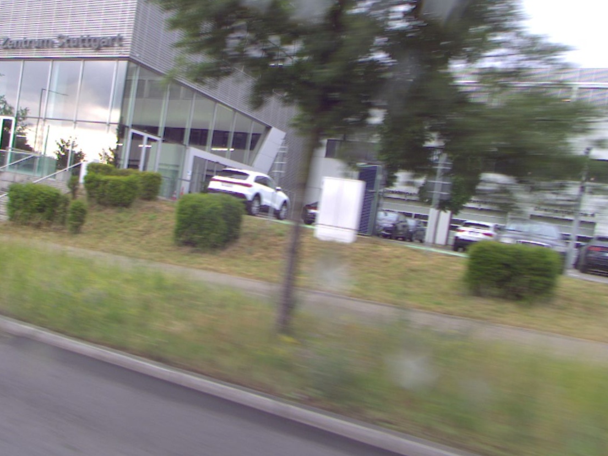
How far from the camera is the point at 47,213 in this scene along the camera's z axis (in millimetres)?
16535

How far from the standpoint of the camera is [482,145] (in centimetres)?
473

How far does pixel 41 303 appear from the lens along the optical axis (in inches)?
273

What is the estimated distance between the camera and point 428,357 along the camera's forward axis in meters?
6.61

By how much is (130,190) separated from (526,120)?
15.3 metres

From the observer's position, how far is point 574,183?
7.02m

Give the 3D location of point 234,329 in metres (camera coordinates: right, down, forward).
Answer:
(-0.89, 1.25, 6.86)

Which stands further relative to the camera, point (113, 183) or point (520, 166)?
point (113, 183)

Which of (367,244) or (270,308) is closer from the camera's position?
(270,308)

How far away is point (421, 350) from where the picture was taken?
6429mm

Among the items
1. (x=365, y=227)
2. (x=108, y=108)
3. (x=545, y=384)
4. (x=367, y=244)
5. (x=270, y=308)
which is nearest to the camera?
(x=545, y=384)

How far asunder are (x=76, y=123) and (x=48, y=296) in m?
23.9

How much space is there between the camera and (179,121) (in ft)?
179

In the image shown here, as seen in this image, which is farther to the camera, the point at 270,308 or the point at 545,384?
the point at 270,308

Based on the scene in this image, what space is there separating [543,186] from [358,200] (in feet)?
32.7

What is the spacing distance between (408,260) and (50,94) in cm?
2409

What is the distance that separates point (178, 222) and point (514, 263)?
8614mm

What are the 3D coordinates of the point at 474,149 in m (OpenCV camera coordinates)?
(1.48, -0.66, 5.02)

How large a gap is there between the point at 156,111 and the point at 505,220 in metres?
54.5

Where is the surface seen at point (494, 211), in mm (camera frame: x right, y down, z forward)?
(1869, -157, 5705)

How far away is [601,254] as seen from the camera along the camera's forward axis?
24024 mm

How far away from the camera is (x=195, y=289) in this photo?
27.0 feet

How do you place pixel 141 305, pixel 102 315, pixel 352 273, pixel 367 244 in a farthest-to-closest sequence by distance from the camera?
pixel 367 244 > pixel 352 273 > pixel 141 305 > pixel 102 315
